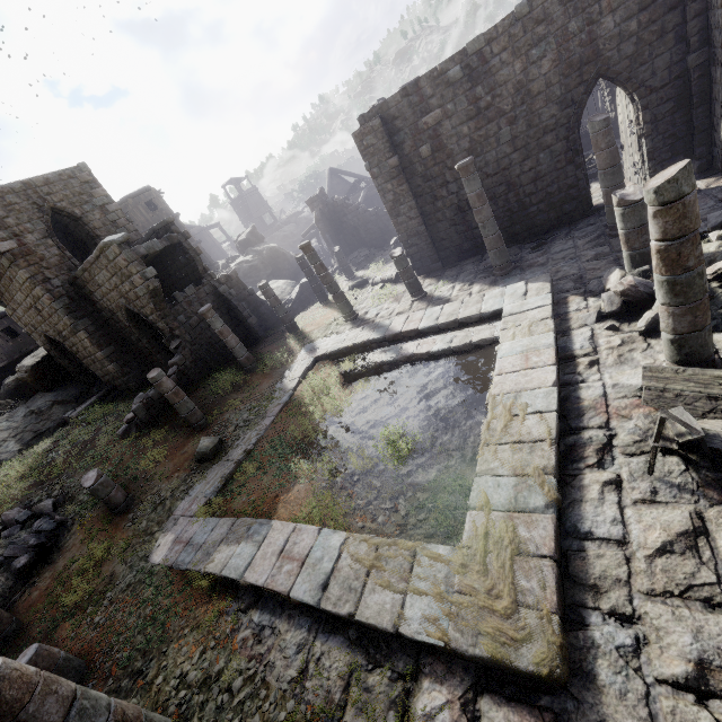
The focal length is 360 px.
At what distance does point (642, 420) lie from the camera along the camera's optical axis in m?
5.11

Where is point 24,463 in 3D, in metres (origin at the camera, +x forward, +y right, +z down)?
(14.66, -13.67, 4.14)

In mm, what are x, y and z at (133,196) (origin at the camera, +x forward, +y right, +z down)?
(31453, -19806, -14301)

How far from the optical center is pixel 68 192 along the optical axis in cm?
1797

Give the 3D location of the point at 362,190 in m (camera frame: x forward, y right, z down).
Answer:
(31.92, 0.15, -15.11)

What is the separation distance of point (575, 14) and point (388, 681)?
1648 centimetres

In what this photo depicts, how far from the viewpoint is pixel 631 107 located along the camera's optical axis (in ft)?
37.9

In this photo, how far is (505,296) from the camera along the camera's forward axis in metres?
10.6

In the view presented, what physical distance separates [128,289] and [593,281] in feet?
56.7

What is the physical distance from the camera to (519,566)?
4.63m

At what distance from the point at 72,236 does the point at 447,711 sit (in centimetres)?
2890

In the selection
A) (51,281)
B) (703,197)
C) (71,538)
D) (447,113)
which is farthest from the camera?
(51,281)

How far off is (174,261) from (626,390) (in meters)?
19.2

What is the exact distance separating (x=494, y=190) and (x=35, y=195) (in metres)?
20.7

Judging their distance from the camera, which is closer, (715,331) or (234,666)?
(234,666)

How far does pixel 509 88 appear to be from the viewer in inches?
474

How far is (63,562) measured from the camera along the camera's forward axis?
10109 millimetres

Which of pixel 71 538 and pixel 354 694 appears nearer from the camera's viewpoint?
pixel 354 694

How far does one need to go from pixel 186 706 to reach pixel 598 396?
843 cm

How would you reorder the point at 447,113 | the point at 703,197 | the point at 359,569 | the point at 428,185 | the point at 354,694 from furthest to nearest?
the point at 428,185 > the point at 447,113 > the point at 703,197 > the point at 359,569 > the point at 354,694

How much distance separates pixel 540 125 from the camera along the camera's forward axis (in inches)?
485

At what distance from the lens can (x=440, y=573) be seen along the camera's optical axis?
5.07 m

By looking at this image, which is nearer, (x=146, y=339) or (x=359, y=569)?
(x=359, y=569)
